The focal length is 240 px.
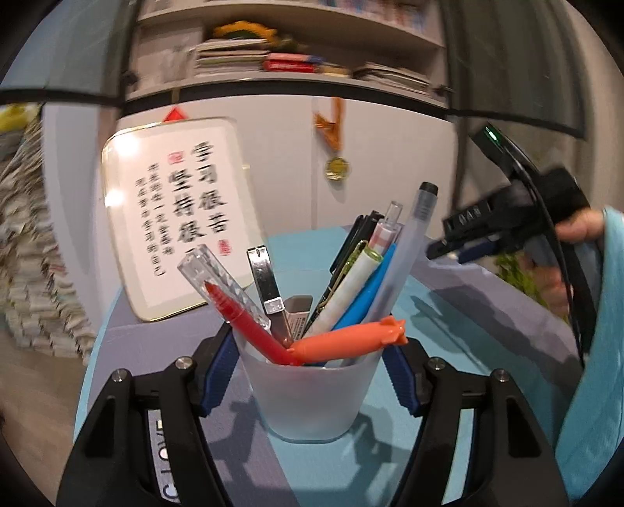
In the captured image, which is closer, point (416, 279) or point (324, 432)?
point (324, 432)

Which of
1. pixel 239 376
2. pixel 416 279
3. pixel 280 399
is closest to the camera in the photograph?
pixel 280 399

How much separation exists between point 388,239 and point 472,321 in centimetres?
23.3

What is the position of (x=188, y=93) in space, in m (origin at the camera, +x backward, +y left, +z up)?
(-0.427, 0.306, 0.395)

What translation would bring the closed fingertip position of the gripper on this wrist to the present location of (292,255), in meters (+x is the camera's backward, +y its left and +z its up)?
(-0.256, 0.033, 0.034)

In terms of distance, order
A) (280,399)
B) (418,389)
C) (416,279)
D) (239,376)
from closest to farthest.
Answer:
(418,389) < (280,399) < (239,376) < (416,279)

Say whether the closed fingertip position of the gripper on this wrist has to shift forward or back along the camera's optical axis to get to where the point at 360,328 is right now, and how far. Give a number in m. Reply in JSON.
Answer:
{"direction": "back", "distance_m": 0.046}

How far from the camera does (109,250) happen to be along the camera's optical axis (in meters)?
0.444

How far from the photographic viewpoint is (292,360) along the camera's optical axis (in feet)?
0.316

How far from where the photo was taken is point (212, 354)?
82 millimetres

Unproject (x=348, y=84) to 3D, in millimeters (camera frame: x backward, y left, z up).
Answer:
(-534, -97, 471)

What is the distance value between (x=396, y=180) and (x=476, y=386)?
712 millimetres

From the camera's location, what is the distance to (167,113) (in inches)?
16.18

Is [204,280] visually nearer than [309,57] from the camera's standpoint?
Yes

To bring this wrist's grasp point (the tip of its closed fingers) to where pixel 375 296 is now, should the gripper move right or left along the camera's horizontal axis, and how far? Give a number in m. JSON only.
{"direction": "right", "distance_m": 0.025}

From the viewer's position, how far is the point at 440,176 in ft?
2.412

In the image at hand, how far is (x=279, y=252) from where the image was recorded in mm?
393

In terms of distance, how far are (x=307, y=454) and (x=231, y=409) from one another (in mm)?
68

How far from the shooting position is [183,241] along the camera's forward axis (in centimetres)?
25.2

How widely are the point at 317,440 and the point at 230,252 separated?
0.230 meters

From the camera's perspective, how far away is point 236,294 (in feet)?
0.295

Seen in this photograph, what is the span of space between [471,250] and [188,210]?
13.38 inches

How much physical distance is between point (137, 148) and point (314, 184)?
0.463 meters

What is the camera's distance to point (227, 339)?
93 millimetres

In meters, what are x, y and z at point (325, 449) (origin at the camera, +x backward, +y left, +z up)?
(-0.123, -0.008, -0.133)

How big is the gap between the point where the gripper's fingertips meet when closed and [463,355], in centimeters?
17.7

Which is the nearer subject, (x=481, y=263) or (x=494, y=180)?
(x=494, y=180)
